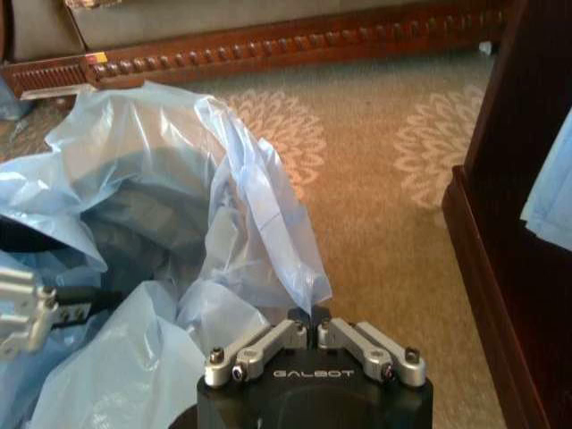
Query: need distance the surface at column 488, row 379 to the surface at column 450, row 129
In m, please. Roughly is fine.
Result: 0.43 metres
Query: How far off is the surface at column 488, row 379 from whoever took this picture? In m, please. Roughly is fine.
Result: 0.39 metres
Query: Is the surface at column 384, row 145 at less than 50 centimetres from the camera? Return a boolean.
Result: False
